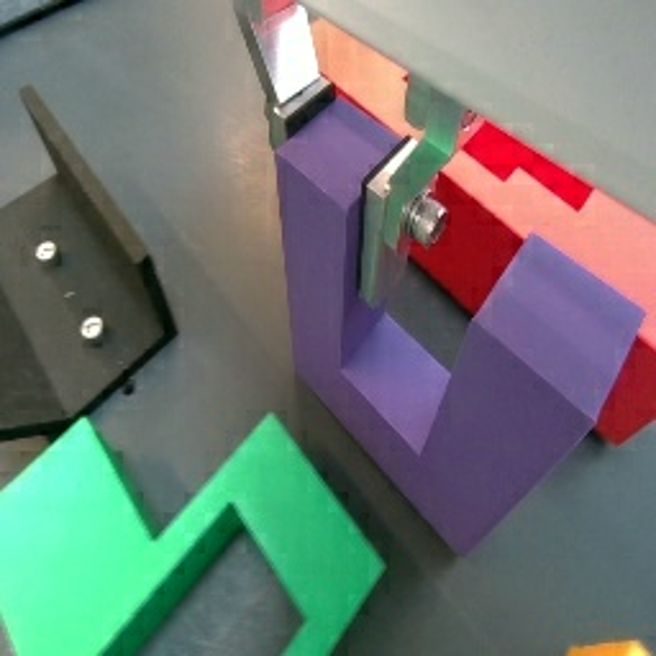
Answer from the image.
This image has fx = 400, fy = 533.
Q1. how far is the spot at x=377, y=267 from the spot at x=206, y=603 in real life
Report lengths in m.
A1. Close to 0.119 meters.

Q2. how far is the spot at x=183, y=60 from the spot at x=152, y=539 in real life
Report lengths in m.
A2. Close to 0.271 meters.

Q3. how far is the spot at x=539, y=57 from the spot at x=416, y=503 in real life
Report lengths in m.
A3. Close to 0.144 meters.

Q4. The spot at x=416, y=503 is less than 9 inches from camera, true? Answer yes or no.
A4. Yes.

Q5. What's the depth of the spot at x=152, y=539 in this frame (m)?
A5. Approximately 0.143 meters.

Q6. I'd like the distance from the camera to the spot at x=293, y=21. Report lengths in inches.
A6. I'd estimate 4.9 inches.

